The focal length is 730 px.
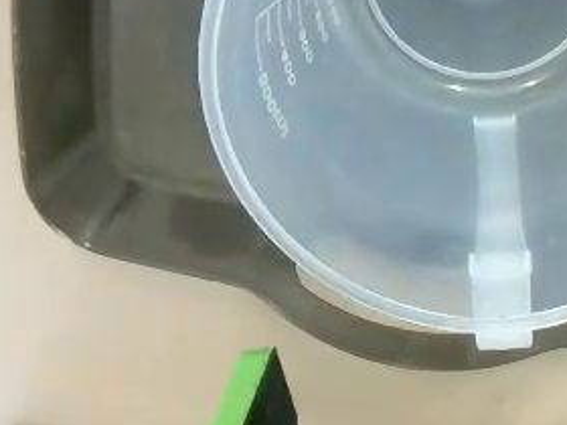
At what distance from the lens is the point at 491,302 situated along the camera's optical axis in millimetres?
133

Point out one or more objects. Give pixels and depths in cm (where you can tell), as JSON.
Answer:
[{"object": "beaker", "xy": [484, 43]}, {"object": "handle", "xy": [501, 258], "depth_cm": 14.4}]

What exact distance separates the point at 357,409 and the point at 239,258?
4.00 inches

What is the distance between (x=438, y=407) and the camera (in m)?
0.308

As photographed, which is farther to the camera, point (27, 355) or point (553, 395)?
point (27, 355)

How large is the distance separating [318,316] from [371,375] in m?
0.066

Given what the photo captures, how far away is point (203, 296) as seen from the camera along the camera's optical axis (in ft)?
0.998

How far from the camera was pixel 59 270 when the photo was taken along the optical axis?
318mm

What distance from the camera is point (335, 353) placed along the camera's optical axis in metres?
0.304

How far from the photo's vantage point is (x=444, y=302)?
135 millimetres

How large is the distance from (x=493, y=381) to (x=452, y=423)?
32mm

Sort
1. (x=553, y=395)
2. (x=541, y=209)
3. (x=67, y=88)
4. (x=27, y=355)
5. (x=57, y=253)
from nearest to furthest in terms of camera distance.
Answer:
(x=541, y=209), (x=67, y=88), (x=553, y=395), (x=57, y=253), (x=27, y=355)

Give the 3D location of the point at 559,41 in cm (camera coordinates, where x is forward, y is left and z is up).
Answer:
(21.0, -8.4, 5.2)

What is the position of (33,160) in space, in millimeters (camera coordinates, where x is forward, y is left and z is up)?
(251, 89, 17)

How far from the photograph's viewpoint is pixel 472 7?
8.34 inches

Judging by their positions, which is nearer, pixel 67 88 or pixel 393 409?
pixel 67 88

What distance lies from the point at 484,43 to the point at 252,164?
0.386 ft

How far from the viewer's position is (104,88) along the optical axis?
0.261 m
